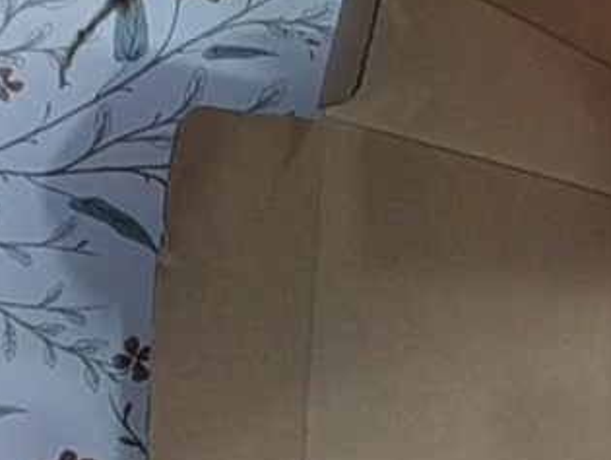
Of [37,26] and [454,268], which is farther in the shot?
[454,268]

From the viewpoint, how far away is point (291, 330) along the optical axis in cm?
22.0

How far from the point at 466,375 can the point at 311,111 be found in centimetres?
11.8

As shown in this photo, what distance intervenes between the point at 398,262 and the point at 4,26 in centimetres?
16.5

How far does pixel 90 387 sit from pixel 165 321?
0.115 ft

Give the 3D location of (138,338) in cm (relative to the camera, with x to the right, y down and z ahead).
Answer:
(-5.6, 3.7, 21.7)

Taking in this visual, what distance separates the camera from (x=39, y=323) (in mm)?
205

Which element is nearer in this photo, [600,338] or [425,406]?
[425,406]

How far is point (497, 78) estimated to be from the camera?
245mm

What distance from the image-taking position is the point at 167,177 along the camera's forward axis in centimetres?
22.8

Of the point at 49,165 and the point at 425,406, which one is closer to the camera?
the point at 49,165

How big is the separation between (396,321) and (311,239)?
0.143 ft

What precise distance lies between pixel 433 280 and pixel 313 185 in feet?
0.191

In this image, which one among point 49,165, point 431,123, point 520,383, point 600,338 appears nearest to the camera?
point 49,165

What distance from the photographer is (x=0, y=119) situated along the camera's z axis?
20.8cm

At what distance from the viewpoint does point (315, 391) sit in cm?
22.1

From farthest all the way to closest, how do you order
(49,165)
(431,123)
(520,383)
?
(520,383) > (431,123) > (49,165)

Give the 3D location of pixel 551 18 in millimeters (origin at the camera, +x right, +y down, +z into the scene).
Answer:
(96, -83, 238)

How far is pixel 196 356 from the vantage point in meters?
0.211

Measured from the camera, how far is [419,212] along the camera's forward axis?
237 millimetres

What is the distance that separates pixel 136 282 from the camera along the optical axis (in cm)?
22.0

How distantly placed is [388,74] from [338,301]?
8.1cm

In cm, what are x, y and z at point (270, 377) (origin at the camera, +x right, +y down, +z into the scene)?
(-1.2, 4.9, 21.7)
